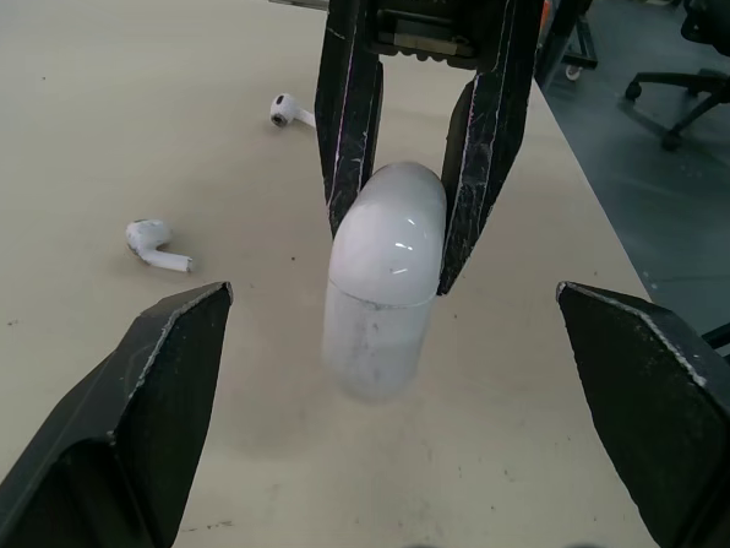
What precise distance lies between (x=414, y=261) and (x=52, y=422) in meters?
0.059

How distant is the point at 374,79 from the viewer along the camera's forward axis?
0.374ft

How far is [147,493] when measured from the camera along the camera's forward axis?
6.3 cm

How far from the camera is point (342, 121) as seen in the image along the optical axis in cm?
11.3

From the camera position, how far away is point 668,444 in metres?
0.068

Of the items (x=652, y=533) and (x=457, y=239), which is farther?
(x=457, y=239)

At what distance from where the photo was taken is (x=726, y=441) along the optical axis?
61mm

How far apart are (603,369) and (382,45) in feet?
0.299

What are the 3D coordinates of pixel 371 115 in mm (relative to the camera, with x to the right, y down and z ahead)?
(2, -38, 114)

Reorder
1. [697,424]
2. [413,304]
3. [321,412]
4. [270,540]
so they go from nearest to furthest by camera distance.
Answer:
[697,424]
[413,304]
[270,540]
[321,412]

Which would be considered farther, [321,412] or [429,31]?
[321,412]

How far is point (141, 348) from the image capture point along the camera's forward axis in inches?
2.67

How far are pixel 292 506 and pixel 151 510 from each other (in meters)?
0.082

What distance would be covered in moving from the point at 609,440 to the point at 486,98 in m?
0.074

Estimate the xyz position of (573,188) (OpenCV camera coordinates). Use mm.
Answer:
(109, -45, 249)

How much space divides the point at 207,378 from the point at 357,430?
3.24 inches

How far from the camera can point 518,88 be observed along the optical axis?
0.352 feet

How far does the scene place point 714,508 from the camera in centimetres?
6.2

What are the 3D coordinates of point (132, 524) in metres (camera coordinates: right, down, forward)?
(-0.030, 0.033, 0.062)

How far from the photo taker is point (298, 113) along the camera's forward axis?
26.0 centimetres

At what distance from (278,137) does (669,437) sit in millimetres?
225

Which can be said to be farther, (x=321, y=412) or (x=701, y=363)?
(x=321, y=412)

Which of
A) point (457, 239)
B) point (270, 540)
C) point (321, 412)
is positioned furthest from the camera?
point (321, 412)
